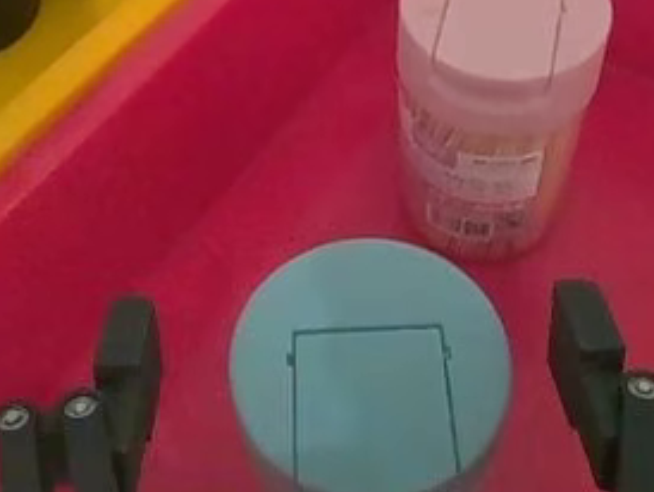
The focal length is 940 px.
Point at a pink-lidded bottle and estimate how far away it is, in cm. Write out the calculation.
Location: (507, 15)
Edges: (399, 95), (590, 95)
Size in pixels = 590 - 399 = 191 px
Physical size ~ 4.5 cm
Depth = focal length * physical size / size in pixels = 940 * 4.5 / 191 = 22.1 cm
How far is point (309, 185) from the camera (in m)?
0.288
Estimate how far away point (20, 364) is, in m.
0.231
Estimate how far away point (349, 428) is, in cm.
15.0
